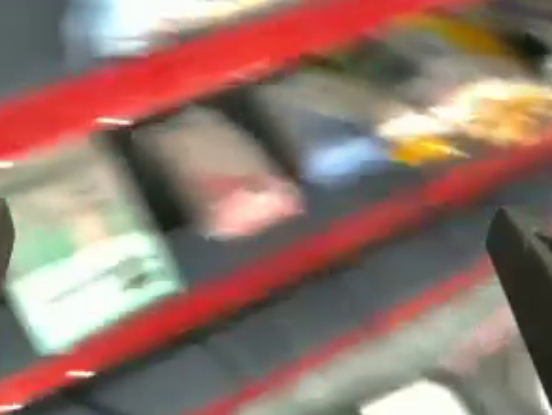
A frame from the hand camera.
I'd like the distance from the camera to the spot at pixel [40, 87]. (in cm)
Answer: 39.5 cm
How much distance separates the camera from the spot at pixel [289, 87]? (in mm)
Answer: 917 mm
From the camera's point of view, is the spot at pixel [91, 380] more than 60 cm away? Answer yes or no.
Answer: yes
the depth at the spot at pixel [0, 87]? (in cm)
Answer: 39.1 cm
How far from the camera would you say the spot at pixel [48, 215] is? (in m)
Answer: 0.673 m
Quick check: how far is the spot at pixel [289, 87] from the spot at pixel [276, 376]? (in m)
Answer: 0.504 m
